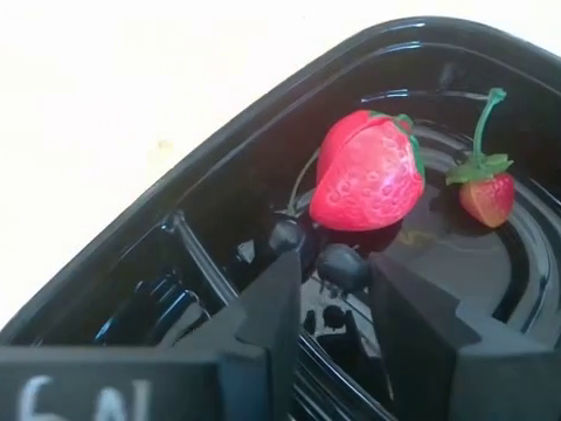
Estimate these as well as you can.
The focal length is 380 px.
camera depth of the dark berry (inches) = 5
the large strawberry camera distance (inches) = 5
